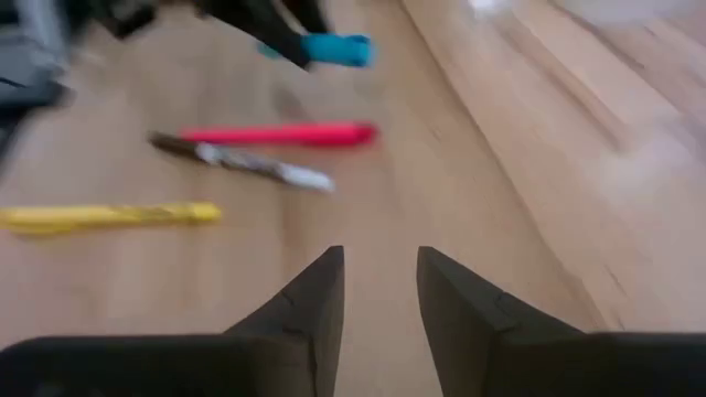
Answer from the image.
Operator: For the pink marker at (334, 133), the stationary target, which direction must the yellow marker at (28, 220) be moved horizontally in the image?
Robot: right
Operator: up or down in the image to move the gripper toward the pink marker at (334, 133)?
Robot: up
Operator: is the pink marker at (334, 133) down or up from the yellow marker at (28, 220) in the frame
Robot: up
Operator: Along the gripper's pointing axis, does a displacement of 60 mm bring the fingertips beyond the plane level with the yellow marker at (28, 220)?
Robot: nope
